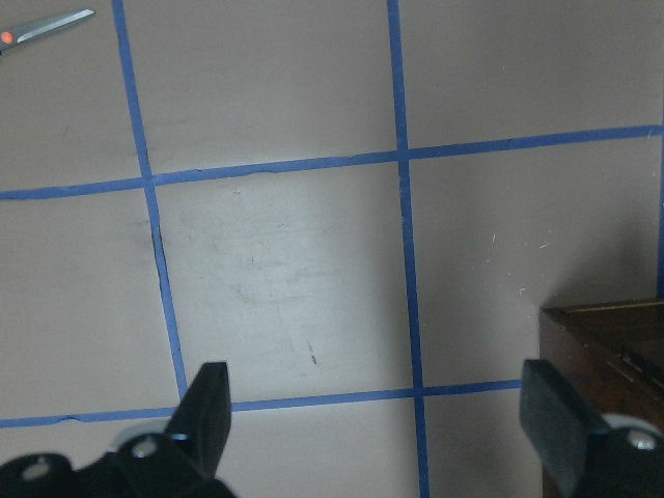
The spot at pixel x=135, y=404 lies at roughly 47.9 centimetres from the camera.
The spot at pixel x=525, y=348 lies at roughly 46.7 centimetres from the camera.
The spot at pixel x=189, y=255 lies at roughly 45.5 centimetres from the camera.
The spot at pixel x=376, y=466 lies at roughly 48.5 centimetres from the camera.
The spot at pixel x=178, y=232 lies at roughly 45.2 centimetres from the camera.
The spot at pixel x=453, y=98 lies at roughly 44.0 centimetres from the camera.
